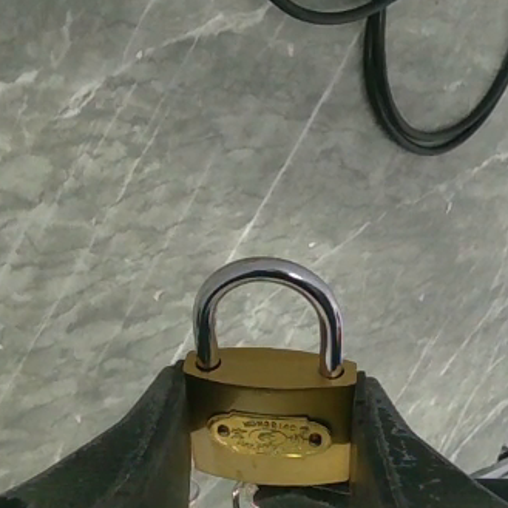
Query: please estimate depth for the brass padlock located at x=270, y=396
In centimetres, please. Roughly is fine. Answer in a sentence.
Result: The brass padlock located at x=270, y=396 lies at roughly 14 cm from the camera.
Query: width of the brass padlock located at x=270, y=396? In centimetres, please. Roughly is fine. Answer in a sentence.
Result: To fit around the brass padlock located at x=270, y=396, the fingers should spread 4 cm.
